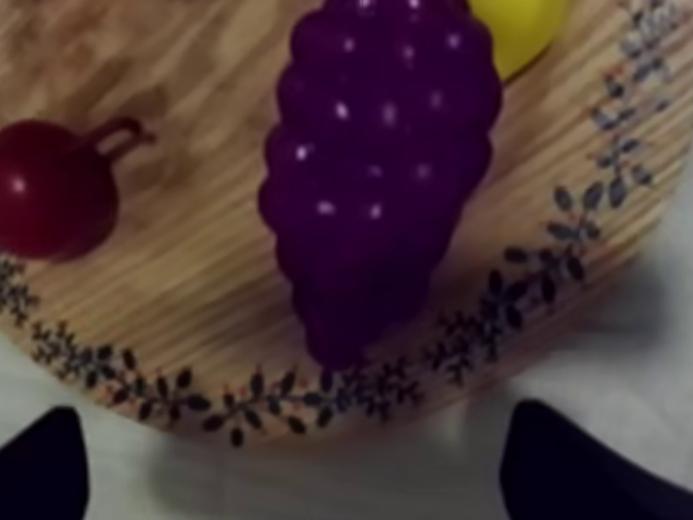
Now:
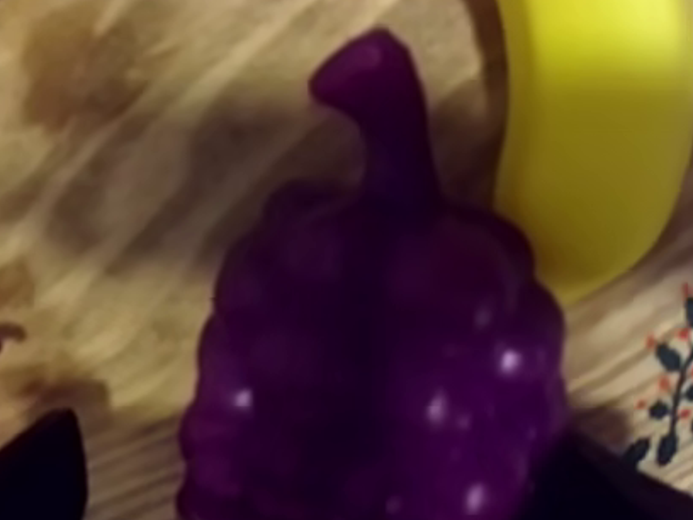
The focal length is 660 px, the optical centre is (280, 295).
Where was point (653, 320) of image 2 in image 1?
[584, 92]
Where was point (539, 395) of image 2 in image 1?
[474, 58]
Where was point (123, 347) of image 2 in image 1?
[225, 139]
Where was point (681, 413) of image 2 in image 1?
[622, 164]
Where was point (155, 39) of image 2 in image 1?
out of view
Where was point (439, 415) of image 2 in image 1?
[410, 54]
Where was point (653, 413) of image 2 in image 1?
[599, 163]
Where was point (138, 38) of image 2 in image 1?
out of view
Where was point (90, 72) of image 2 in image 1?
out of view
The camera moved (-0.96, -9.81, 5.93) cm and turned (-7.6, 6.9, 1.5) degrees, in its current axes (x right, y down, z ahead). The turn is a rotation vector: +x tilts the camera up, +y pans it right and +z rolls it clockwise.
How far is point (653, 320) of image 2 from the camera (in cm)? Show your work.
Match in image 1: (584, 92)
Lens distortion: too large to triangulate
Estimated depth ≈ 12.9 cm
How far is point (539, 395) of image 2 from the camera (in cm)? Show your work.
Match in image 1: (474, 58)
Lens distortion: too large to triangulate
Estimated depth ≈ 9.3 cm
